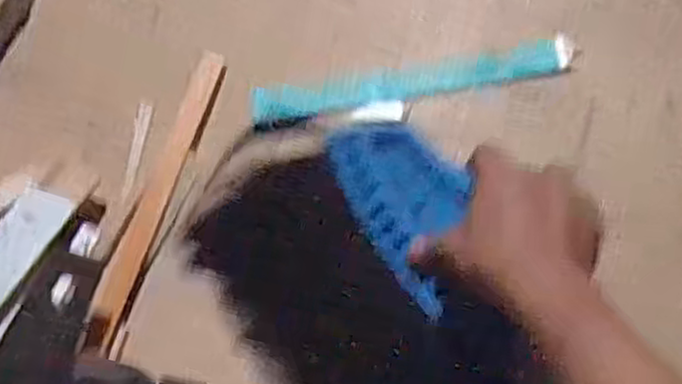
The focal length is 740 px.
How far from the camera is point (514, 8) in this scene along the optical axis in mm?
688

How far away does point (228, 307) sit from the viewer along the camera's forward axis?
24.04 inches

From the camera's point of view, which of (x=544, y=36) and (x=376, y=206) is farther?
(x=544, y=36)

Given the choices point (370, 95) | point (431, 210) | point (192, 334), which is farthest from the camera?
point (370, 95)

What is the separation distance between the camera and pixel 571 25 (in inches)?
26.69

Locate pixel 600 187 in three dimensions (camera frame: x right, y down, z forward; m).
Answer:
(0.222, -0.004, 0.616)

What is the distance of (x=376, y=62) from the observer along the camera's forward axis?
26.60 inches

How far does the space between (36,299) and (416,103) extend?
0.350 metres

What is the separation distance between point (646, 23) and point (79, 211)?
0.525 metres

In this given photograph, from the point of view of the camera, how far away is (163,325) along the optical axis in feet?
1.981

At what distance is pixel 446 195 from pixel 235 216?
19.3cm

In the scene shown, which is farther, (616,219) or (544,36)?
(544,36)

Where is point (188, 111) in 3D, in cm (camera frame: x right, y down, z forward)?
(-13.2, -7.0, 66.5)

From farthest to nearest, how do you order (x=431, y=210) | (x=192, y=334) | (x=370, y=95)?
(x=370, y=95), (x=192, y=334), (x=431, y=210)

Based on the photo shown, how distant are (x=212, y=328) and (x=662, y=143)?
41.0 centimetres

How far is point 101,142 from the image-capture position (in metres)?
0.653

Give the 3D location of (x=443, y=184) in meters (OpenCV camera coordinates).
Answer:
(0.075, -0.006, 0.536)

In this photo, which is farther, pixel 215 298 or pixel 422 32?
pixel 422 32

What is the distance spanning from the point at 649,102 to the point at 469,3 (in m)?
0.189

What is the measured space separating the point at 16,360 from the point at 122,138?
20.1 centimetres

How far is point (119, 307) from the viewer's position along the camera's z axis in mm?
608

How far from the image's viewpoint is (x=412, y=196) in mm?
547

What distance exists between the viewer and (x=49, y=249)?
24.10 inches
